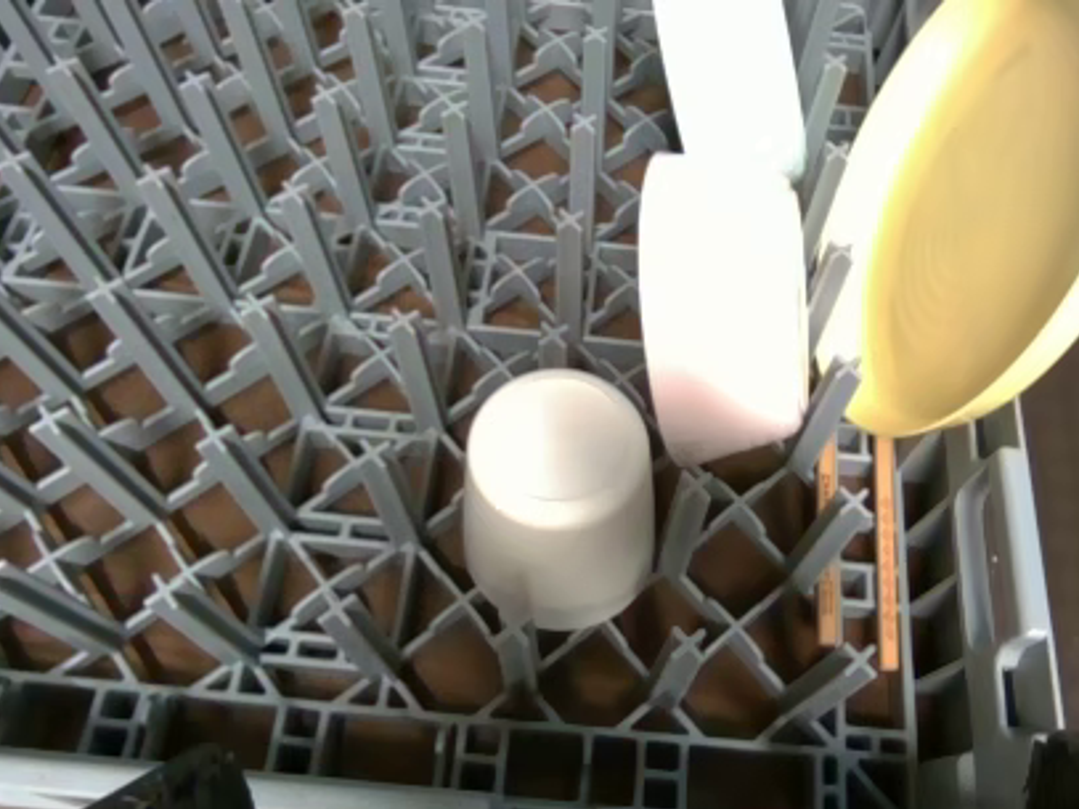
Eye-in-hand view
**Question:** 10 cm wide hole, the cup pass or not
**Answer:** yes

